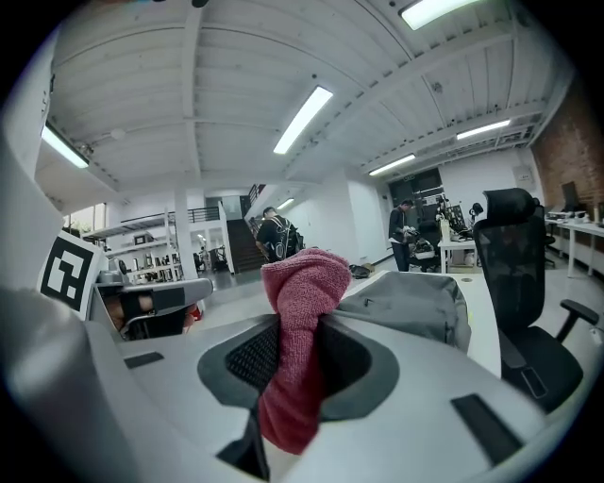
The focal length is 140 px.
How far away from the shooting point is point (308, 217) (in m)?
4.906

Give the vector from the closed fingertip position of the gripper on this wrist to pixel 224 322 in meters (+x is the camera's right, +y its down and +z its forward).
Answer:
(-1.214, 1.178, 1.853)

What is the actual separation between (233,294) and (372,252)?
370.5 cm

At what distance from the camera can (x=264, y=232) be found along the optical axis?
1.737 meters

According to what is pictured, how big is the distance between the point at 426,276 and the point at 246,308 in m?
2.691

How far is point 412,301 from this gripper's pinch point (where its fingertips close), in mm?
444

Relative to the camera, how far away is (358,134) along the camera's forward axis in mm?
2232

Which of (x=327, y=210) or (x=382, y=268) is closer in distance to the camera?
(x=382, y=268)

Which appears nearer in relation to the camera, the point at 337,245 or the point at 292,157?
the point at 292,157

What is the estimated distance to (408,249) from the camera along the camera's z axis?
216.1 cm

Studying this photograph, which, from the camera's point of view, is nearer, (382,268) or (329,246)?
(382,268)

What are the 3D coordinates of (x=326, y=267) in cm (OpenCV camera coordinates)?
(1.8, 1.5, 9.7)

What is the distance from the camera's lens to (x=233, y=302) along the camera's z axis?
8.982ft

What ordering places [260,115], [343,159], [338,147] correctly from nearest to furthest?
[260,115], [338,147], [343,159]

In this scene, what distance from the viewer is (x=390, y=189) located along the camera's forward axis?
4.640 m

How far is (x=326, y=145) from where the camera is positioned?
2569mm

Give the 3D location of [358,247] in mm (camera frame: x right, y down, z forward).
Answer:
(1429, 61, 3402)

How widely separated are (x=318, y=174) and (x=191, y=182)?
3304mm

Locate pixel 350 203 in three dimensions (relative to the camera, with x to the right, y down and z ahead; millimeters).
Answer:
(1257, -1056, 3403)

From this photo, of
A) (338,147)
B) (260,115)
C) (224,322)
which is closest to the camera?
(260,115)

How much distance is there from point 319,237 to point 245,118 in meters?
3.628

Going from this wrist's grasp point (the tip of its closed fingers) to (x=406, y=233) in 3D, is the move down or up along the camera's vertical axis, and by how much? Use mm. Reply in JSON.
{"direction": "up", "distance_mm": 254}

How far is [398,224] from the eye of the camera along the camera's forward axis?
7.214 ft

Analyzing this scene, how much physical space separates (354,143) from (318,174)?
58.20 inches

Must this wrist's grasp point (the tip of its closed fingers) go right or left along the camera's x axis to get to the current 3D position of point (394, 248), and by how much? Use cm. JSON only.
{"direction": "right", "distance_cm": 170.1}

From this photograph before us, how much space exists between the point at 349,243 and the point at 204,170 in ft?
12.623

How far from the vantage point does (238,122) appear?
1579 mm
